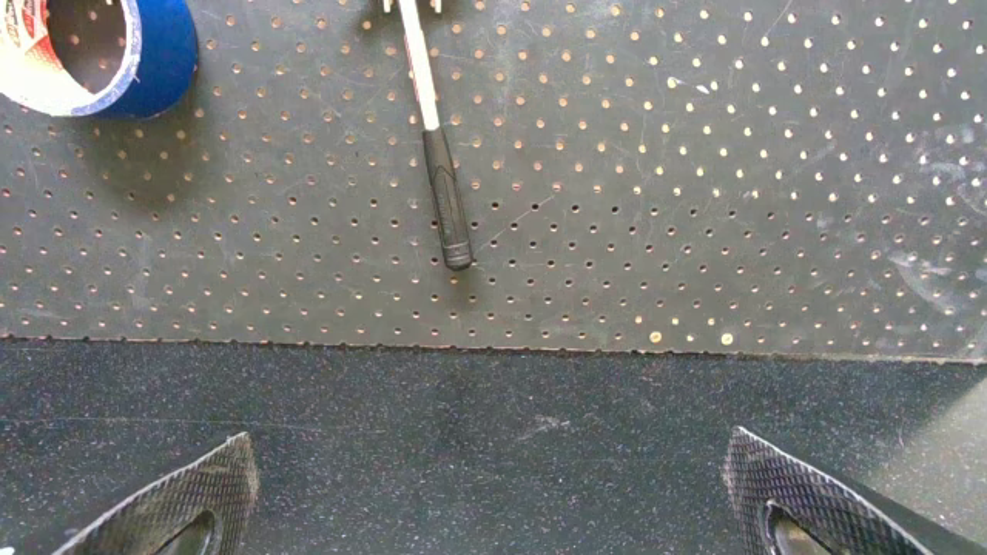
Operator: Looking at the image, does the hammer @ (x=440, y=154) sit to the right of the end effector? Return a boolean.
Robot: false
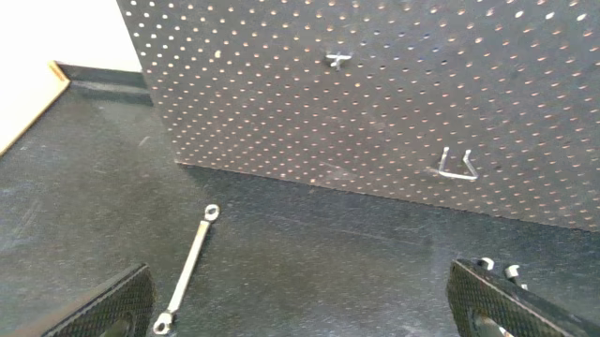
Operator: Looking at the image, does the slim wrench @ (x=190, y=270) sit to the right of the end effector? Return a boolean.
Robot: false
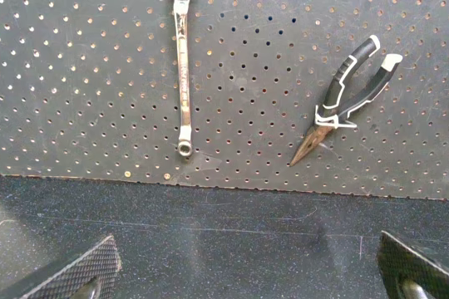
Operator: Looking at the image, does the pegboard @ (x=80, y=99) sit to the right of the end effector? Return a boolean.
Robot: false
